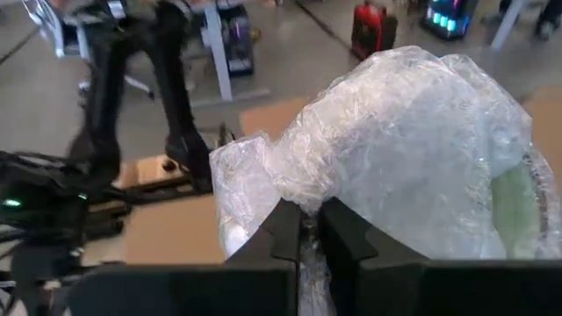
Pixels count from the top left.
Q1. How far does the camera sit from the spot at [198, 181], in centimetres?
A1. 61.8 cm from the camera.

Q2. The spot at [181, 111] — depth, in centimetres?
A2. I'd estimate 51.8 cm.

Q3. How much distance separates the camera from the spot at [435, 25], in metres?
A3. About 2.339 m.

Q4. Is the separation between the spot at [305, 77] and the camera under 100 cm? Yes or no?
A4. no

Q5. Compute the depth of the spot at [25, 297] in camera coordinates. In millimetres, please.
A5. I'd say 364 mm.

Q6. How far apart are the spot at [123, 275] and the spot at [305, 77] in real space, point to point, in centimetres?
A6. They're about 231.5 cm apart.

